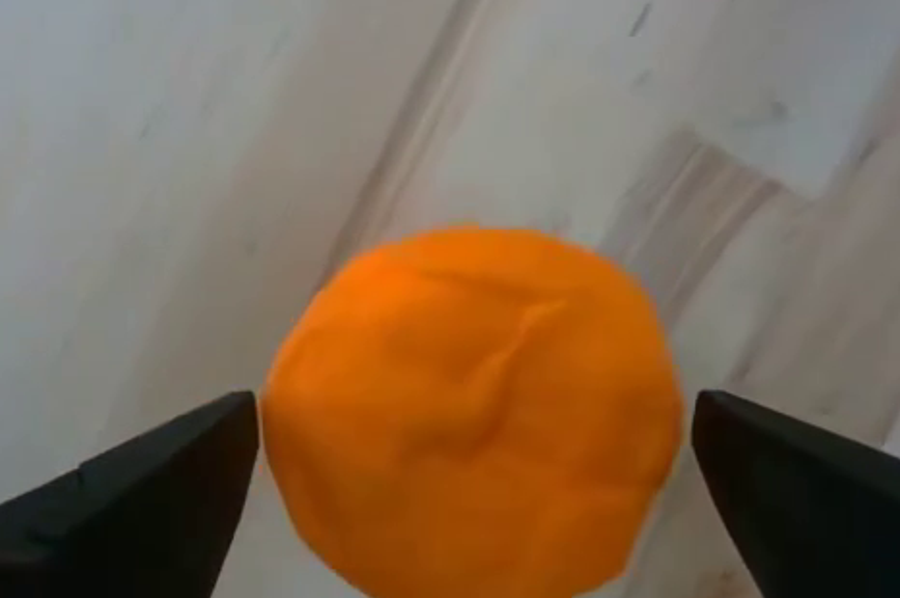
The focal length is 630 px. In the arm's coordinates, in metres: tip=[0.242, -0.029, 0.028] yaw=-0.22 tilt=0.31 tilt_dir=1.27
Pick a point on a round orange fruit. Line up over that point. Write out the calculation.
Round orange fruit: at (472, 425)
Spot straight below the gripper: (480, 414)
Offset right in the image ~ -0.002 m
Offset up in the image ~ 0.001 m
Image right, in the arm's axes = (cos(yaw), sin(yaw)) = (cos(-0.22), sin(-0.22)) = (0.976, -0.218)
Image up, in the arm's axes = (-sin(yaw), cos(yaw)) = (0.218, 0.976)
Move = offset right * image right + offset up * image up = -0.002 * (0.976, -0.218) + 0.001 * (0.218, 0.976) = (-0.002, 0.001) m
Target = tip + move = (0.242, -0.029) + (-0.002, 0.001) = (0.240, -0.028) m
Distance to move = sqrt((-0.002)**2 + 0.001**2) = 0.002 m
Lined up already (within 0.02 m)? 0.002 < 0.02, so yes
